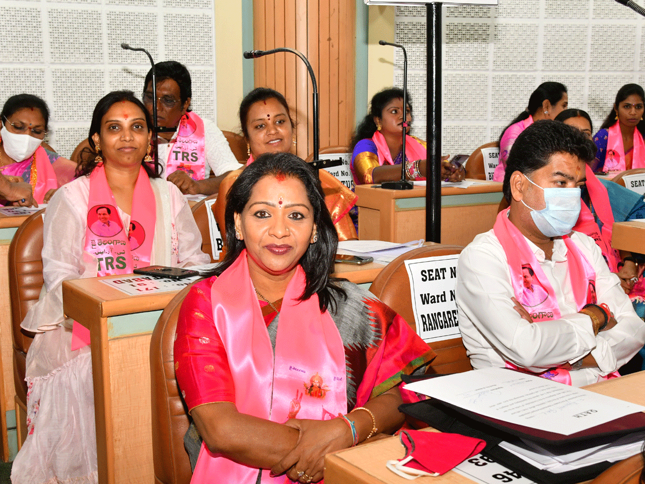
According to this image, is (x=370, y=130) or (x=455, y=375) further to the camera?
(x=370, y=130)

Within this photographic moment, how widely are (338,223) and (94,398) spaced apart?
5.15 ft

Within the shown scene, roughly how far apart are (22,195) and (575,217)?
8.94 ft

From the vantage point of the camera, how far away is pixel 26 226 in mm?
2467

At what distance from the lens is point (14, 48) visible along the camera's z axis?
480cm

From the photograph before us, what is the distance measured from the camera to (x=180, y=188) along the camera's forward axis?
3.87m

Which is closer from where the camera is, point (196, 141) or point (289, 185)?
point (289, 185)

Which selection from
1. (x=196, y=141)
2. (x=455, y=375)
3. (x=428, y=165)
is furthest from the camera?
(x=196, y=141)

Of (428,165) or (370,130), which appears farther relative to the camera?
(370,130)

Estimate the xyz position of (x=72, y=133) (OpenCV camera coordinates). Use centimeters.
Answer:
(-194, -84, 509)

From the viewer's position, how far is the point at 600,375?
72.3 inches

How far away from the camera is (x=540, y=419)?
0.99 metres

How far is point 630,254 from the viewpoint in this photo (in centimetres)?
286

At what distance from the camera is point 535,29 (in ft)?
21.9

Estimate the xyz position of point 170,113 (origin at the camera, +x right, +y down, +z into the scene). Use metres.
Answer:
(-0.99, -0.84, 4.27)

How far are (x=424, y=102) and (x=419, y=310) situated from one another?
456 cm

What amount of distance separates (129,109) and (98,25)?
111 inches

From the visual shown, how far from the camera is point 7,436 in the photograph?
269cm

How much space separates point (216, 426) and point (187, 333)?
208 mm

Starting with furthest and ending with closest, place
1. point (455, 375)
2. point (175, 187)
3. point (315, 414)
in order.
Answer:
point (175, 187) → point (315, 414) → point (455, 375)

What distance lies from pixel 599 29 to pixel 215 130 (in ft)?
15.0

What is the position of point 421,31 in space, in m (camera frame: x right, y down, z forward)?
(0.93, -1.98, 6.18)

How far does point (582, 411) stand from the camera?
1038 mm
